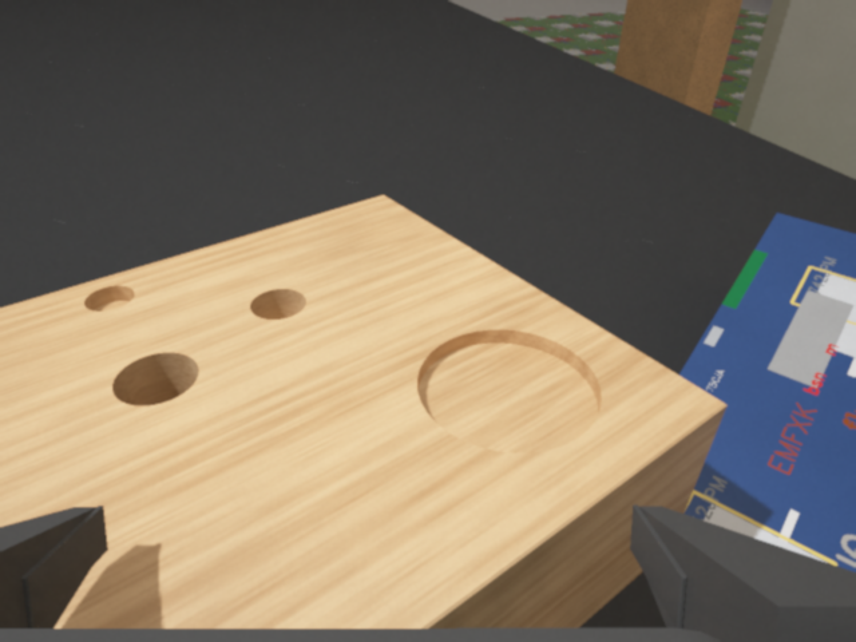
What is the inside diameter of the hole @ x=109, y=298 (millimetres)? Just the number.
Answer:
14
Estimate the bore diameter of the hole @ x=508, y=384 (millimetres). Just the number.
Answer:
45
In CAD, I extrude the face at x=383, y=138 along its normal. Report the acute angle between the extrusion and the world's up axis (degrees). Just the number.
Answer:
0
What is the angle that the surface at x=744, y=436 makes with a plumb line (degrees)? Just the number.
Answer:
75
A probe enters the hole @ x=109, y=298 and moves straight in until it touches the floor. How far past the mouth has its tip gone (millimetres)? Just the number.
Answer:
6
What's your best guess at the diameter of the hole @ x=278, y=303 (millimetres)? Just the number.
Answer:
16
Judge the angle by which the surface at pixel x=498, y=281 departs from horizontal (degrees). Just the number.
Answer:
0
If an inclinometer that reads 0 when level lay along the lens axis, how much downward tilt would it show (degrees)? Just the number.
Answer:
36
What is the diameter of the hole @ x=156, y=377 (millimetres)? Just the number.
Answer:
20
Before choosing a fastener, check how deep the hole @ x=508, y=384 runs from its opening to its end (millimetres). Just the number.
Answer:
5
